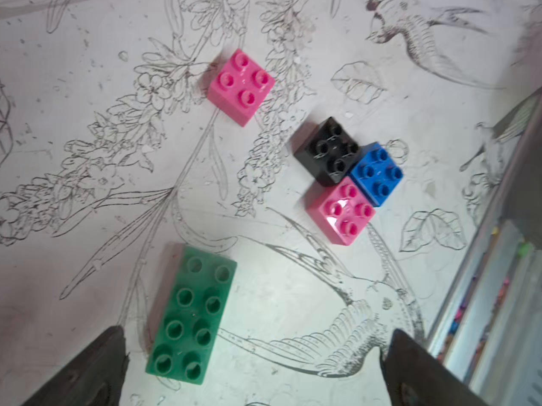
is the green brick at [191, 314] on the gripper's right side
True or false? False.
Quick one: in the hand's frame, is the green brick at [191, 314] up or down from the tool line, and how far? Down by 4.7 cm.
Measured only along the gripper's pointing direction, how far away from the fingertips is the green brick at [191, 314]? ~5.0 cm.
